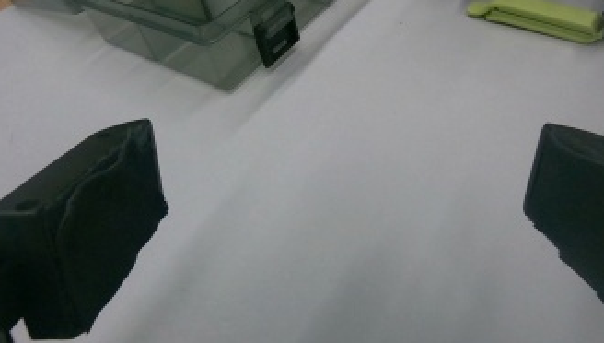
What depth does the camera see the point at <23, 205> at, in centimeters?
about 6.4 centimeters

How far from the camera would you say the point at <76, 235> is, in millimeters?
about 68 millimeters

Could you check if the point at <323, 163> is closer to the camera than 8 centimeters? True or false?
false

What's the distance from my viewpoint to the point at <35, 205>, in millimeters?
about 64 millimeters

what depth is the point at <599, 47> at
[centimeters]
about 18.8 centimeters

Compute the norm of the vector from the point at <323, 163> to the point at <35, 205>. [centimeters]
about 12.2 centimeters

